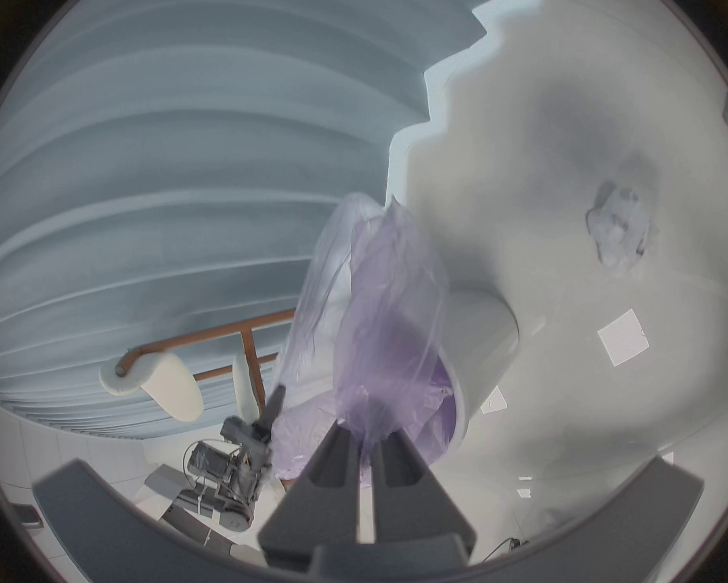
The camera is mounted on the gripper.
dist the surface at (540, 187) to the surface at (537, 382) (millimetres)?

329

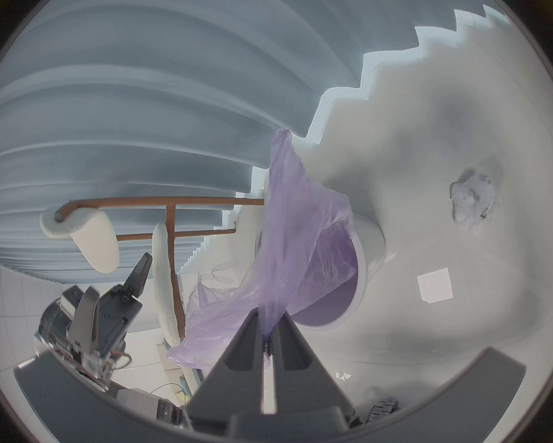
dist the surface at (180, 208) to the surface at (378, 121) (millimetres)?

859

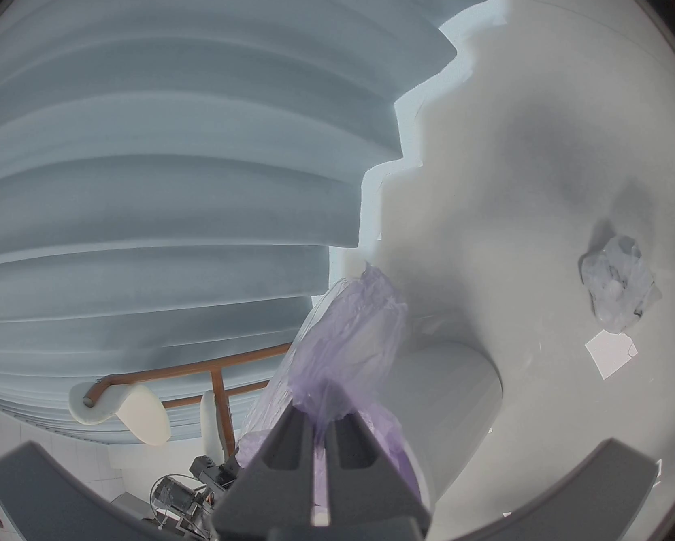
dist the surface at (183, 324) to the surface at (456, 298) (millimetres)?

686

